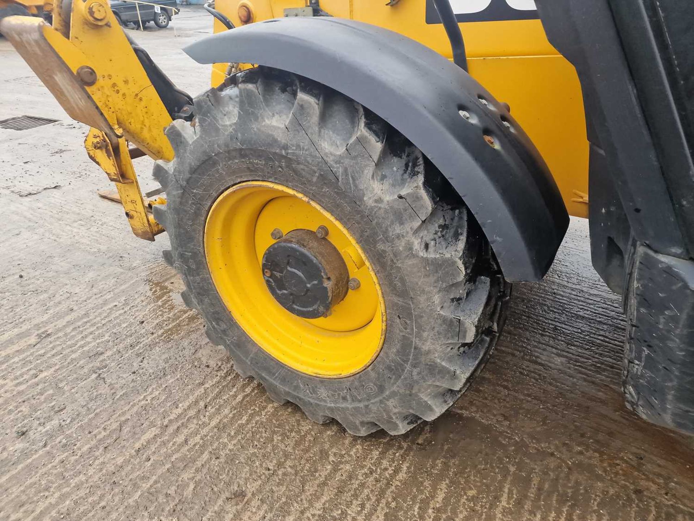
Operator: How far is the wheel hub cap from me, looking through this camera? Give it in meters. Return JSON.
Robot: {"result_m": 1.78}
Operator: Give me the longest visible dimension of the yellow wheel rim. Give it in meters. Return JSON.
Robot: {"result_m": 0.68}
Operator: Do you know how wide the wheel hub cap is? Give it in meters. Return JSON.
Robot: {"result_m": 0.24}
